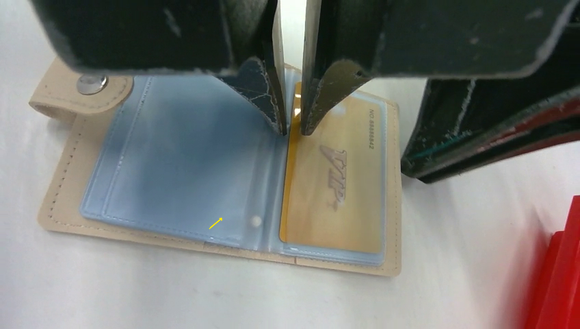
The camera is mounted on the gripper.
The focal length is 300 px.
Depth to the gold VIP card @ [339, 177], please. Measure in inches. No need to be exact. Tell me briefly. About 6 in from the camera.
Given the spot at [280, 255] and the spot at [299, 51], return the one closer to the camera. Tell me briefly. The spot at [280, 255] is in front.
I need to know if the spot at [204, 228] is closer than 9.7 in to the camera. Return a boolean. true
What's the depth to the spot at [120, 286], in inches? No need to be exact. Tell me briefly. Estimated at 4 in.
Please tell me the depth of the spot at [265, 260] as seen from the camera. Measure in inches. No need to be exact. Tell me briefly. That's 5 in.
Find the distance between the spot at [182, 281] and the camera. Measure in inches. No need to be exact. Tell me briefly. Roughly 5 in.
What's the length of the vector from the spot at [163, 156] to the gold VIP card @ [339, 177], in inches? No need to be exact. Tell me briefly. approx 3 in
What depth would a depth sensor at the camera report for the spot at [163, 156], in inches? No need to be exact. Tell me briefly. Its depth is about 5 in.
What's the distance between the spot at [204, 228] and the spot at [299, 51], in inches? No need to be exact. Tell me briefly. Just about 4 in.
